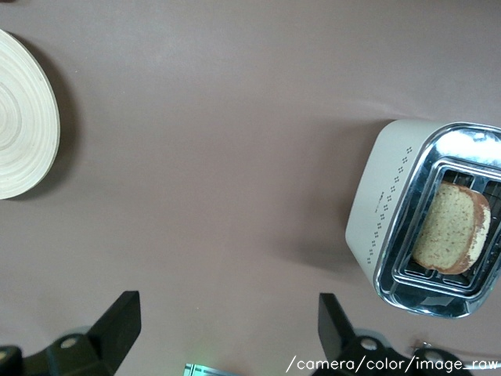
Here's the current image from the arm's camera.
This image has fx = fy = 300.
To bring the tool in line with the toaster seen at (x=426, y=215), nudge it right.
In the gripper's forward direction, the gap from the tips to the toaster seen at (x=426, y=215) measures 0.206 metres.
